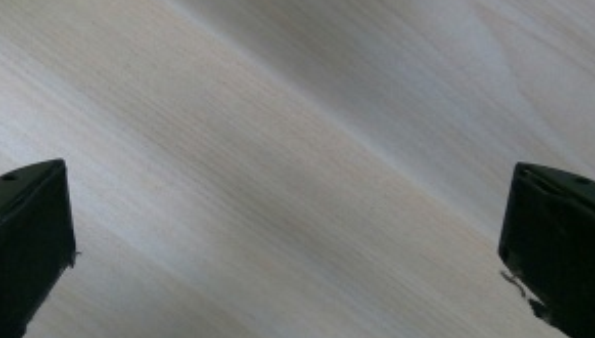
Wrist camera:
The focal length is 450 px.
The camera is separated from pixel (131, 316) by 16.9 centimeters.
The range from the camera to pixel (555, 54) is 18.0 centimeters.
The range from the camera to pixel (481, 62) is 17.7 centimeters.
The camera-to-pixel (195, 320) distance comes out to 17.2 centimeters.
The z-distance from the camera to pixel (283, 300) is 17.5 centimeters.
